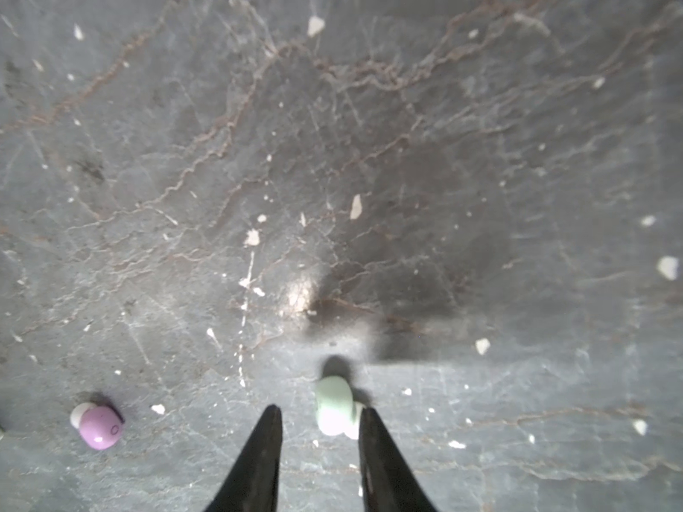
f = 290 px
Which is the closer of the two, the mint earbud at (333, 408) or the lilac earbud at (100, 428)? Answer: the mint earbud
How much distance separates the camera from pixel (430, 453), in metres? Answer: 0.125 m
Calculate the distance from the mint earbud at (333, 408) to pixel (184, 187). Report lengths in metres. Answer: 0.094 m
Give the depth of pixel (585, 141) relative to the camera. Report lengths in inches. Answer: 3.0 in
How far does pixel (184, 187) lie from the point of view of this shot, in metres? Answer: 0.094 m
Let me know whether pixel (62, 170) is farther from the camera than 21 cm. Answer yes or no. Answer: no
